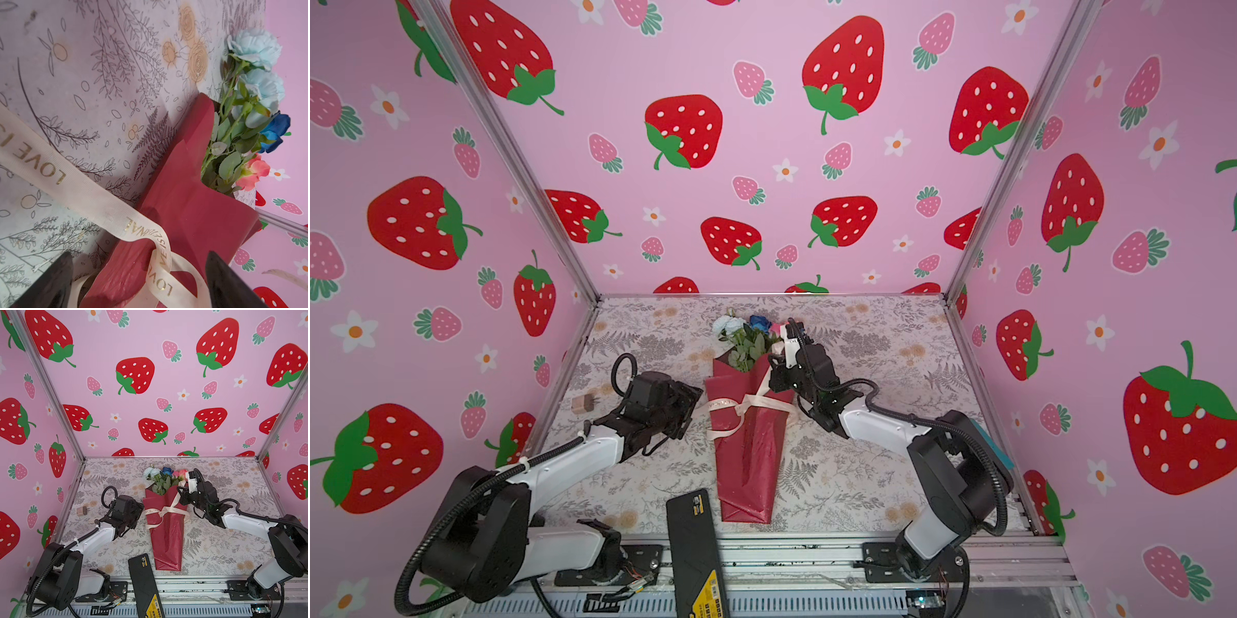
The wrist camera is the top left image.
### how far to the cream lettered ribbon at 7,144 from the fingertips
95 millimetres.

